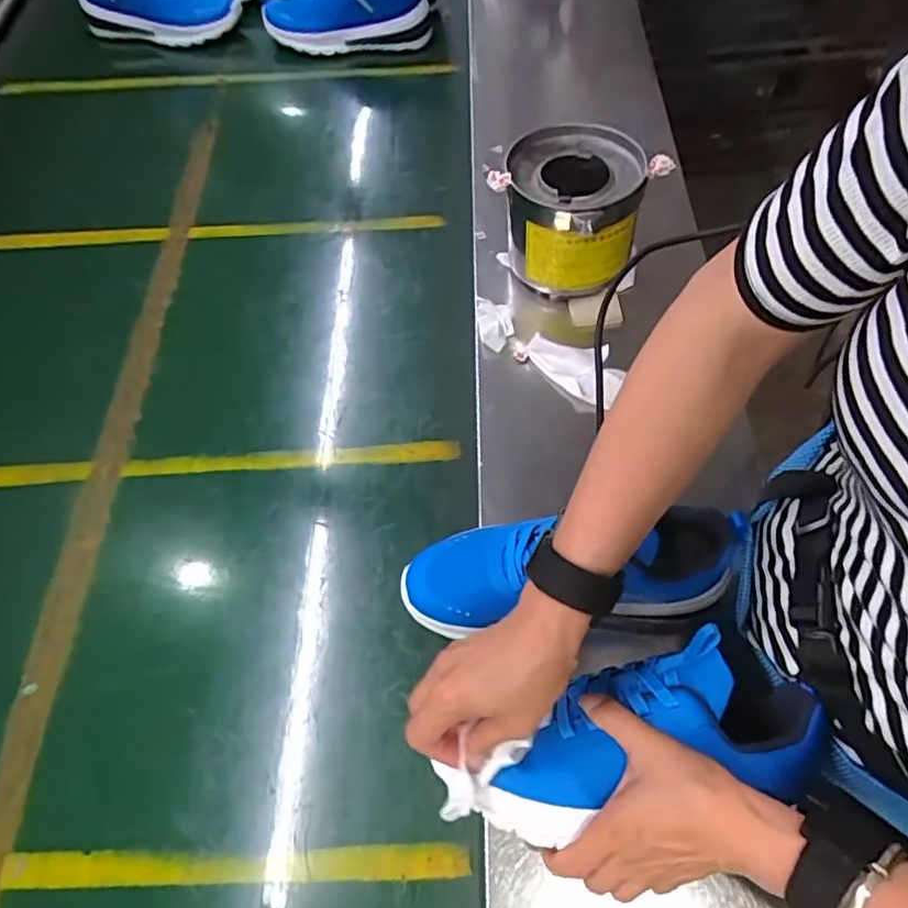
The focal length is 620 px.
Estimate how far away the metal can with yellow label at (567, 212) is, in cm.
66.3
